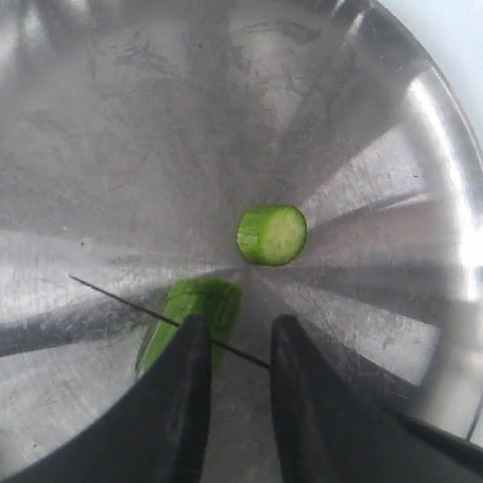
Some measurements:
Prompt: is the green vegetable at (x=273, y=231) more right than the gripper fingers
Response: Yes

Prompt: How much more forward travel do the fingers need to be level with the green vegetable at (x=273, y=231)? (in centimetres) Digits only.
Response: 6.2

